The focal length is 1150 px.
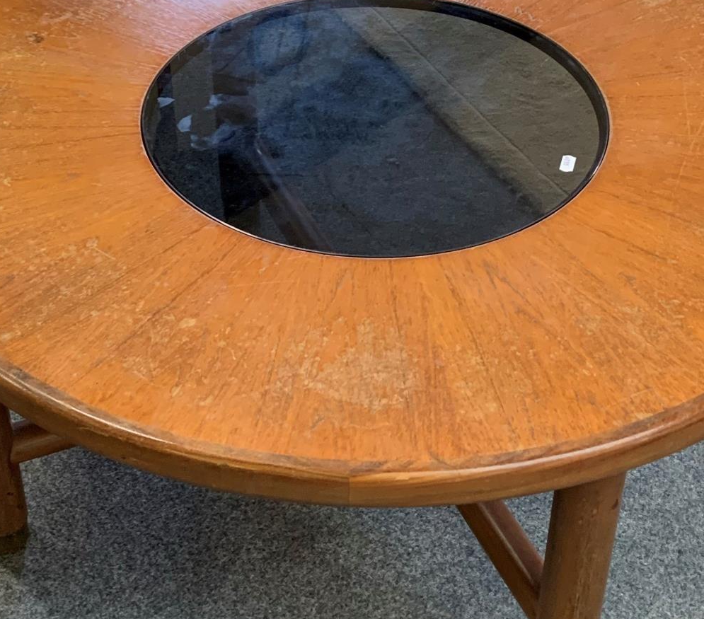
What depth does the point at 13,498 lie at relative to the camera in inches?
57.1

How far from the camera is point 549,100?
1.32m

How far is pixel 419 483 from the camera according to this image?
2.91 ft

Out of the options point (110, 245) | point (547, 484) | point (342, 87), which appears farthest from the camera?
point (342, 87)

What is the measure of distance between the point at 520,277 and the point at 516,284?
1cm

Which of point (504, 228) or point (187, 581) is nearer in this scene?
point (504, 228)

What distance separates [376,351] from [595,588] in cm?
39

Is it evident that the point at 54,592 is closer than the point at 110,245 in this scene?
No

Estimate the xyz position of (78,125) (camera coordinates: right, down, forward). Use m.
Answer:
(-0.30, -0.20, 1.25)

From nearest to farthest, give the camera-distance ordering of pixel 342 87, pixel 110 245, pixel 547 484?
1. pixel 547 484
2. pixel 110 245
3. pixel 342 87

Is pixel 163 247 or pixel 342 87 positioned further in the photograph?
pixel 342 87

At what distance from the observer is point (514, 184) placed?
1.21 meters

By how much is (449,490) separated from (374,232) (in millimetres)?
336

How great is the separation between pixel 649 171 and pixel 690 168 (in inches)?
1.7

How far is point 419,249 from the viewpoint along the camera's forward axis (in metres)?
1.12

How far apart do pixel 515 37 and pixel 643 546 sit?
682 millimetres

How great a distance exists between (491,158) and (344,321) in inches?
13.0

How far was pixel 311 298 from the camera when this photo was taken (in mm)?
1050

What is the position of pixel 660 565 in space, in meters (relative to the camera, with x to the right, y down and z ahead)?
(0.40, 0.33, 1.49)

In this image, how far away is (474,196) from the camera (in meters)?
1.20

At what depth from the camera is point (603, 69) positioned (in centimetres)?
133

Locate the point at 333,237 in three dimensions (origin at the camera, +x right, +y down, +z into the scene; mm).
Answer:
(-18, -72, 1141)

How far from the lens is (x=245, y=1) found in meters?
1.45
